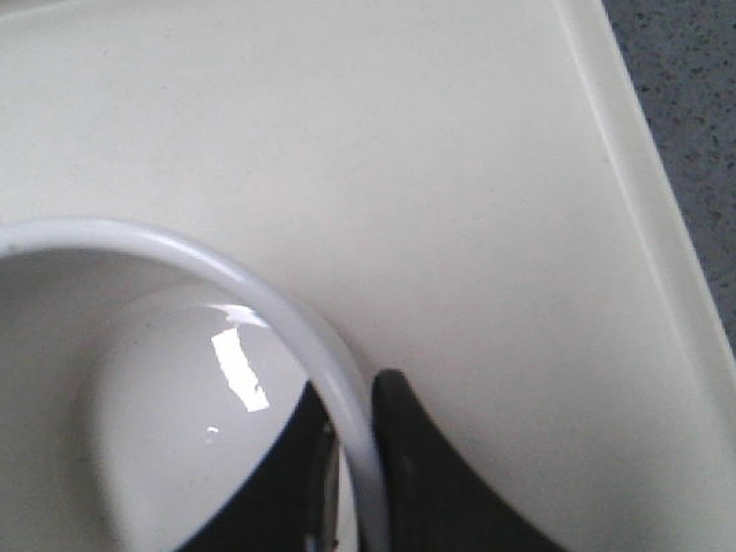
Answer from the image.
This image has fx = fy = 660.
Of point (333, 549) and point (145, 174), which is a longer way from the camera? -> That's point (145, 174).
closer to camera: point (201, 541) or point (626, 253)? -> Point (201, 541) is in front.
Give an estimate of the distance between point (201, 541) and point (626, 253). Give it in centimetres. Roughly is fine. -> 18 centimetres
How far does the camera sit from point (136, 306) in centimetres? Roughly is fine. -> About 16 centimetres from the camera.
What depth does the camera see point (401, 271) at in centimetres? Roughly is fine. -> About 21 centimetres from the camera.
